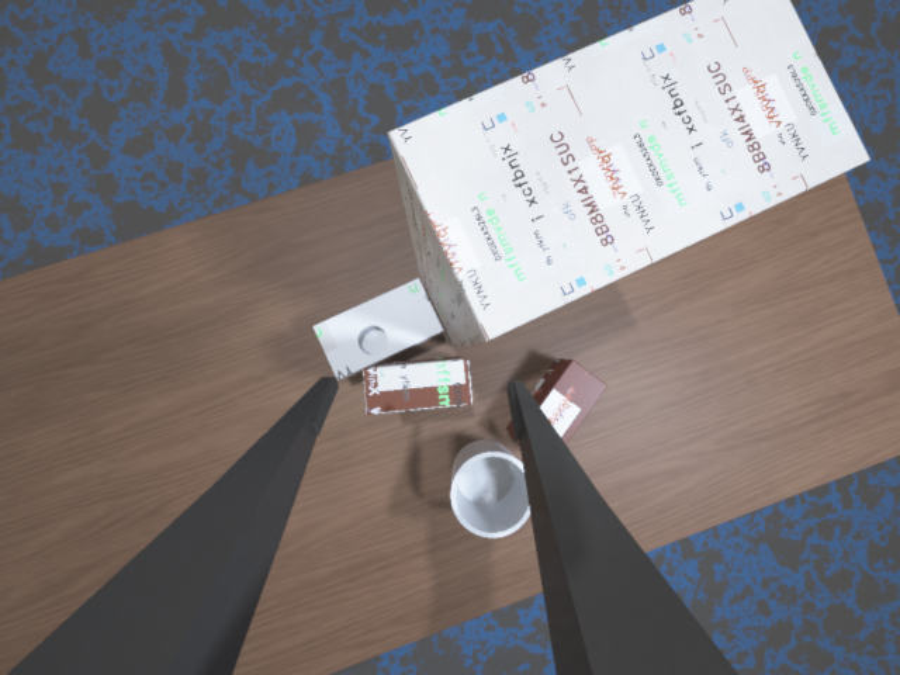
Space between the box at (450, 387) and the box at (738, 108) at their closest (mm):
9
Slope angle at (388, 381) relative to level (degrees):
0
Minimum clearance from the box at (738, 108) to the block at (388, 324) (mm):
5
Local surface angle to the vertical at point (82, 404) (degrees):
90
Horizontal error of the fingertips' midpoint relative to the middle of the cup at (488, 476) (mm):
134
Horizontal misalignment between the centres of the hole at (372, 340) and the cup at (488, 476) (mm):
185
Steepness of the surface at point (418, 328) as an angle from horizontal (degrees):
0
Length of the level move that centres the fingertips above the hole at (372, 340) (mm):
62
